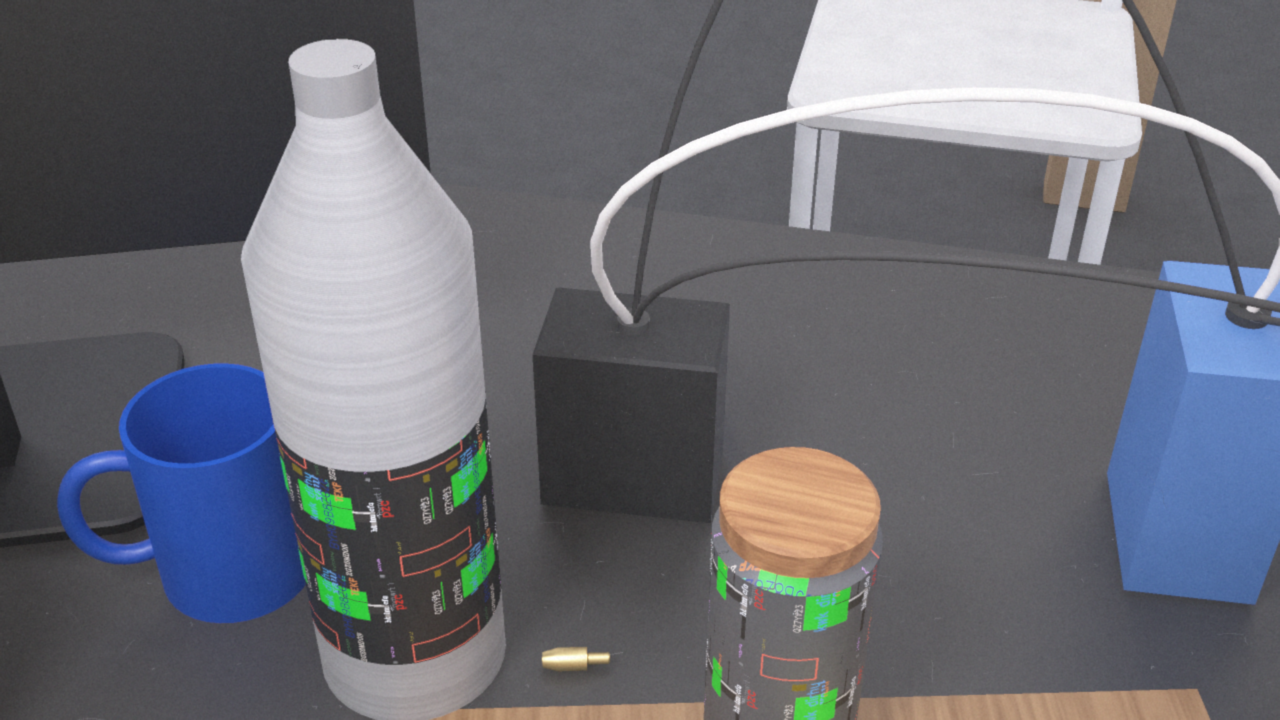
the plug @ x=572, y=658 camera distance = 0.69 meters.
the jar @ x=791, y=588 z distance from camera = 0.56 meters.
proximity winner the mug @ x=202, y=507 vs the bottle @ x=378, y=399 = The bottle.
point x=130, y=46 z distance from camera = 0.69 meters.
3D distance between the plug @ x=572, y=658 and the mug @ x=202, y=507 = 0.18 meters.
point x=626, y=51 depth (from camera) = 2.99 meters.
